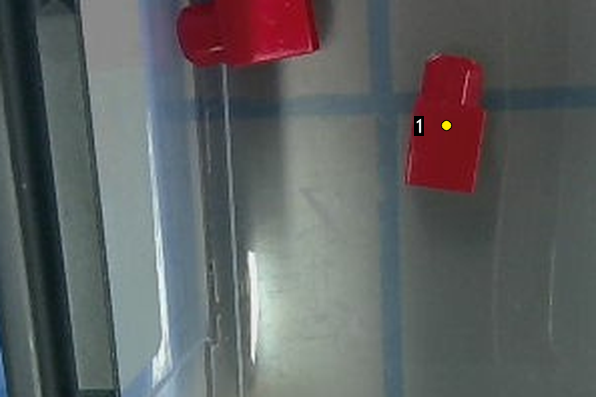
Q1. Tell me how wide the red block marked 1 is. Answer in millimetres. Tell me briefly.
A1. Maybe 32 mm.

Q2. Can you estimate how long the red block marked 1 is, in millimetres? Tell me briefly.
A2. Probably 59 mm.

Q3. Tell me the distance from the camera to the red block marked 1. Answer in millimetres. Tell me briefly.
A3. I'd estimate 412 mm.

